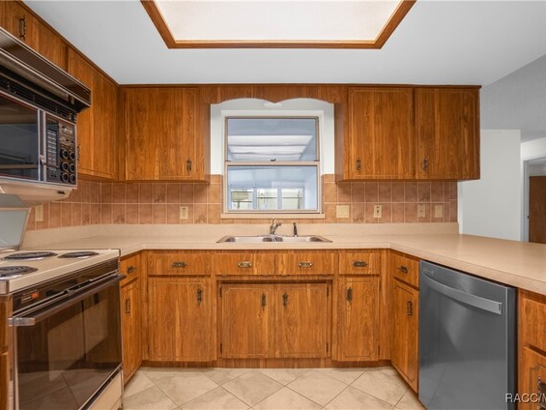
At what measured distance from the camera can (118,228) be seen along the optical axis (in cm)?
246

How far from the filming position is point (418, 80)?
2.20m

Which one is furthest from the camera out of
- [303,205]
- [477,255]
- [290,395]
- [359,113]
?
[303,205]

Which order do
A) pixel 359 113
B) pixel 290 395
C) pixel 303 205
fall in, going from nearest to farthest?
pixel 290 395, pixel 359 113, pixel 303 205

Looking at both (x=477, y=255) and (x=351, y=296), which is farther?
(x=351, y=296)

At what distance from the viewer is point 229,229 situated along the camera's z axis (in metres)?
2.48

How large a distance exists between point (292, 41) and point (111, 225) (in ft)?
6.92

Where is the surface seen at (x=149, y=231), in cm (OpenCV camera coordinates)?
(-111, 24, 246)

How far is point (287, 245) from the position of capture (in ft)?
6.40

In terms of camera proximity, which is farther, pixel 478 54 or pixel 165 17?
pixel 478 54

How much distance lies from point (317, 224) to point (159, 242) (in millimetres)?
1315

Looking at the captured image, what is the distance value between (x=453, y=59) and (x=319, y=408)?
2368mm

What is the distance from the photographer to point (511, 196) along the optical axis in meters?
3.67

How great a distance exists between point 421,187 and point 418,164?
38cm

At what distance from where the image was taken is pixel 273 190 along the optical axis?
2.71m

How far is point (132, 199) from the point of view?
2.49 m

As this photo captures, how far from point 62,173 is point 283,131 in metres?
1.89

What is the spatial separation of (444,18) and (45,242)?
275 cm

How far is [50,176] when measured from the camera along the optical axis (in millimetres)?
1319

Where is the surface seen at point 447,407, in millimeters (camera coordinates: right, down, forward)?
(840, 976, 1355)

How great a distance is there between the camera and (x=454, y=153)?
7.52 ft

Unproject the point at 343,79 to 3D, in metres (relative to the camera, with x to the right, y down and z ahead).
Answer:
(0.55, -0.97, 2.18)

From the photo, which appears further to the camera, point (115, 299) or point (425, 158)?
point (425, 158)
